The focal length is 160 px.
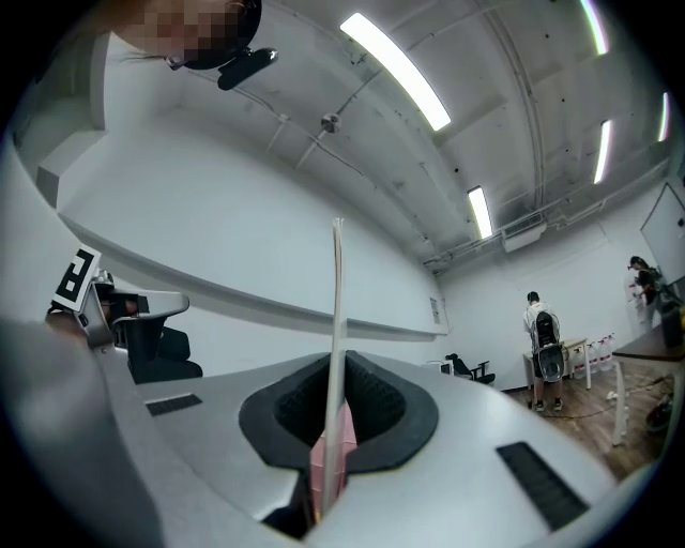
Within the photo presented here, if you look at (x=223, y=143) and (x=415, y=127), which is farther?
(x=415, y=127)

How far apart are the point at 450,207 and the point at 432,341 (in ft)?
8.638

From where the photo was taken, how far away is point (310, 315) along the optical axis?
1410mm

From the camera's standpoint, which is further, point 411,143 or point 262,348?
point 411,143

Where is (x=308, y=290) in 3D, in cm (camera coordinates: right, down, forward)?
(-29.5, 15.3, 131.2)

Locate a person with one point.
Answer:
[546, 346]

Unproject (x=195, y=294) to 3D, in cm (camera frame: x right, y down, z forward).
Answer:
(-98.2, 15.0, 83.7)

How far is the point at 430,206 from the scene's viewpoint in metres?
2.496

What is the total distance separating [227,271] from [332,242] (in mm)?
1072

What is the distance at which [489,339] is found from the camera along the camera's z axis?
2.682 m

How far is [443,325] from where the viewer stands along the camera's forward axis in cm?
328.7

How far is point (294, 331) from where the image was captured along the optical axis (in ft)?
4.096

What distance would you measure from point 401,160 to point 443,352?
3.834 metres

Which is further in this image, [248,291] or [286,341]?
[286,341]

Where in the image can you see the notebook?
(336, 282)

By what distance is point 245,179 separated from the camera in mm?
1232

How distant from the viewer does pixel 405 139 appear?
1.632 meters

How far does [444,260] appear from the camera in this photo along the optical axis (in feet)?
11.419

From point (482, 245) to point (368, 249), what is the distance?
292.4 cm
